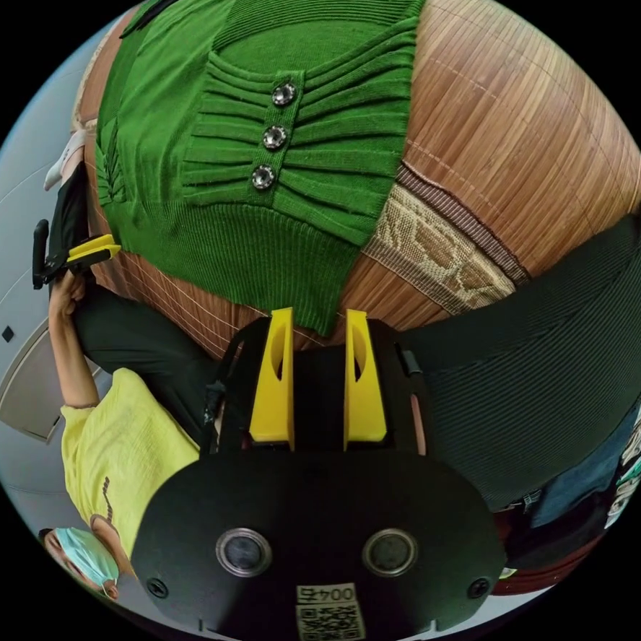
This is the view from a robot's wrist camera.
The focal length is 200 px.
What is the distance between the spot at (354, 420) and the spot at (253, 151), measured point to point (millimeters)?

164 mm

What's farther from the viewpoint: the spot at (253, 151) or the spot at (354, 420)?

the spot at (253, 151)

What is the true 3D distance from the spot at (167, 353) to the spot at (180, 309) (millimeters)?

97 mm

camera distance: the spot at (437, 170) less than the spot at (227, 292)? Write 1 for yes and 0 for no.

1

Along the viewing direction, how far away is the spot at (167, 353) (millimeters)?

335 mm

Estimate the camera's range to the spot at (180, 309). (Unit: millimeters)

327 mm

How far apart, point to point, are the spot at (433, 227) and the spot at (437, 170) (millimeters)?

36 mm

